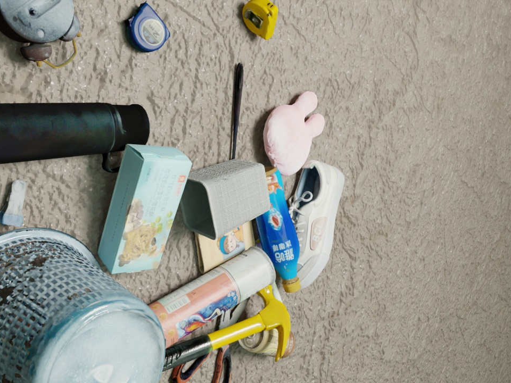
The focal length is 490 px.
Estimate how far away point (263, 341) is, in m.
0.845
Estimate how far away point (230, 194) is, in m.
0.698
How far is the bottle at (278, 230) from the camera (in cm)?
83.1
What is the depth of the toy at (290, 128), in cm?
85.9
